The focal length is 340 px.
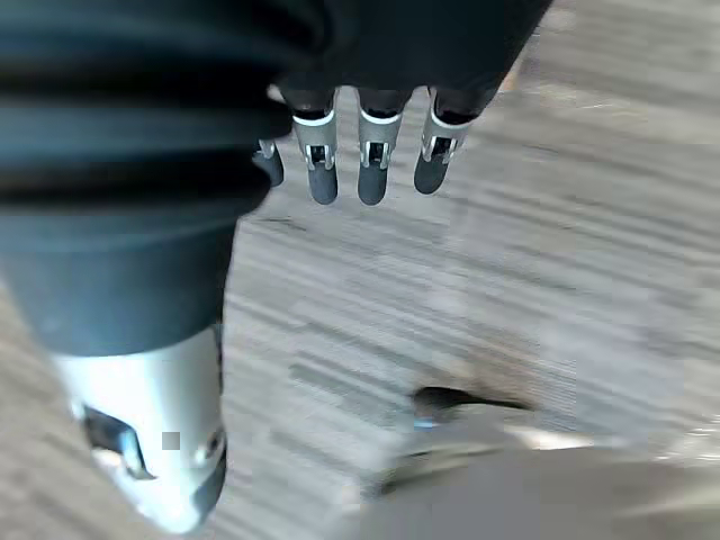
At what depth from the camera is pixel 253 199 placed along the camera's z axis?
2.42 inches

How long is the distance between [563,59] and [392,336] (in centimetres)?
52.8

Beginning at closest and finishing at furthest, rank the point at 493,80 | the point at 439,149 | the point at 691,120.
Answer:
the point at 493,80 → the point at 439,149 → the point at 691,120

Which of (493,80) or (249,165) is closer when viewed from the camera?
(249,165)

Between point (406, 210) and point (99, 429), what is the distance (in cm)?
55.7

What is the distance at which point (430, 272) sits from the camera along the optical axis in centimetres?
56.3

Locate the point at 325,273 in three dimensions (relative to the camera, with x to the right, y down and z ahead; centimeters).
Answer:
(-4.4, -1.6, 60.0)

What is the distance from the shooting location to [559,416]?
501mm

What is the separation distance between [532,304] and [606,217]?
172 millimetres

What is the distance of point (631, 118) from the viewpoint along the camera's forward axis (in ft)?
1.721

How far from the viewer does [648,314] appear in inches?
19.43

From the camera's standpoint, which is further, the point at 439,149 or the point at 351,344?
the point at 351,344

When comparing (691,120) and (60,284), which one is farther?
(691,120)

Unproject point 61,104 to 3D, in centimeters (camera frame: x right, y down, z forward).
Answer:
(-3.4, -2.1, 4.0)

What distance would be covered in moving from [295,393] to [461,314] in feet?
1.030

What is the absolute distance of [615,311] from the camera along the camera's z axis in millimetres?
503

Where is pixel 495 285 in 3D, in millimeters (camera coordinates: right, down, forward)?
(230, 3, 540)

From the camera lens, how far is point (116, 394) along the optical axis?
6.1cm

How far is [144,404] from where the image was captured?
0.063m

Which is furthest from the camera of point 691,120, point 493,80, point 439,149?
point 691,120

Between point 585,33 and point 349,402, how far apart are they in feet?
2.346

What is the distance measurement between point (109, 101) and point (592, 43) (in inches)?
29.19

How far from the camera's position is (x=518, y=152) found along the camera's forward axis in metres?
0.548
